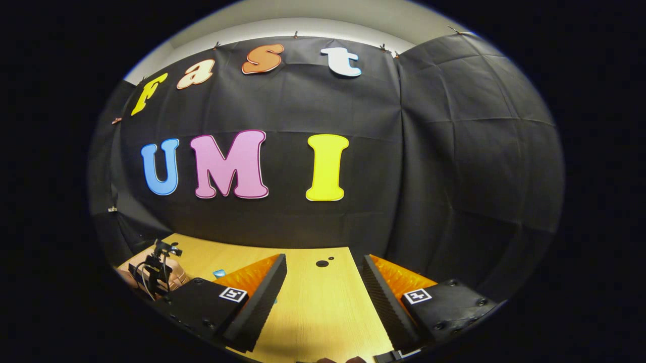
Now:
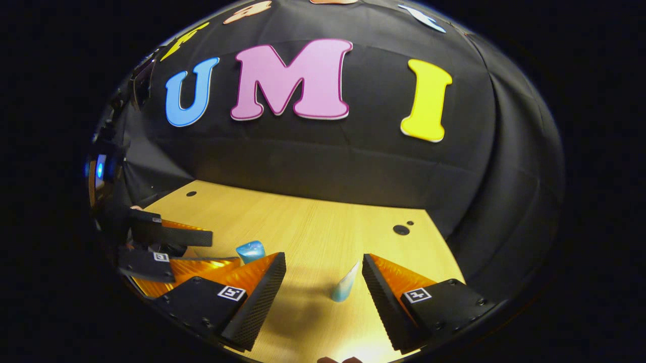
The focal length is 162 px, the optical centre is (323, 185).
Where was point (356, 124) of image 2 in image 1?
[276, 197]
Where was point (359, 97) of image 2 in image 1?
[275, 176]
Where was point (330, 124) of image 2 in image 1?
[258, 200]
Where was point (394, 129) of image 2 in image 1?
[302, 197]
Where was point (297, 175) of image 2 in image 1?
[245, 233]
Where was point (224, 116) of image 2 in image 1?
[191, 192]
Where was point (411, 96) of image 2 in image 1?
[311, 170]
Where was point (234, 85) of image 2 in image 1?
[194, 170]
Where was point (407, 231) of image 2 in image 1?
[326, 264]
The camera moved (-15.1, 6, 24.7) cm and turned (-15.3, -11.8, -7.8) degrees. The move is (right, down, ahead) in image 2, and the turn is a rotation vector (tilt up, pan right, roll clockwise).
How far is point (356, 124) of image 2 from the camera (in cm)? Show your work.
In image 1: (276, 197)
Lens distortion: too large to triangulate
Estimated depth ≈ 42.2 cm
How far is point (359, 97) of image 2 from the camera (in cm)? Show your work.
In image 1: (275, 176)
Lens distortion: too large to triangulate
Estimated depth ≈ 37.8 cm
